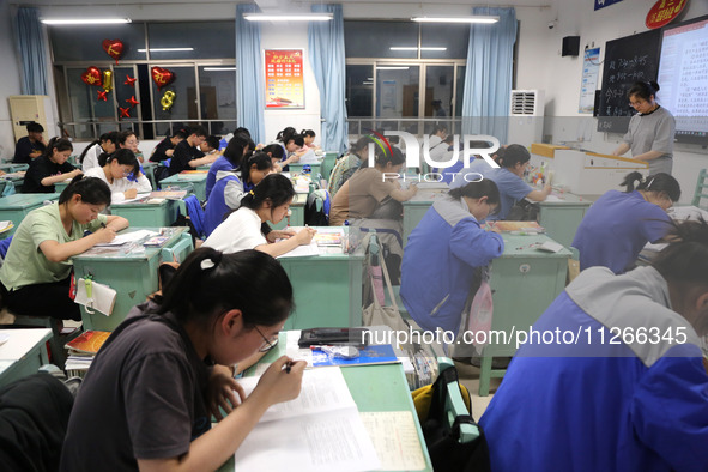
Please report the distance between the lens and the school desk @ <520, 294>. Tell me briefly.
Roughly 3.38 meters from the viewpoint.
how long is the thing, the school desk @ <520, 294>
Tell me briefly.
Roughly 0.89 meters at its longest.
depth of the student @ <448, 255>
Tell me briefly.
Roughly 3.23 meters.
